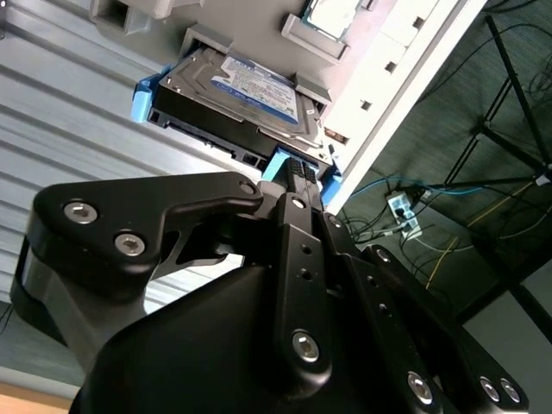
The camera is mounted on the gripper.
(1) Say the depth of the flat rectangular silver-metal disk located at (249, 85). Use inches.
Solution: Approximately 9 in.
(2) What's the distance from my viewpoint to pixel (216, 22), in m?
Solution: About 0.28 m.
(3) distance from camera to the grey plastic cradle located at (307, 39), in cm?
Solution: 28 cm or so.
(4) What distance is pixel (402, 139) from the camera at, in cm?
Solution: Approximately 123 cm.
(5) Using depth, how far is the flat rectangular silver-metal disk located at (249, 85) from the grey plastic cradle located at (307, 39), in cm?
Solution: 9 cm
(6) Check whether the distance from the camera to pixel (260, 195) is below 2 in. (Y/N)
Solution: N
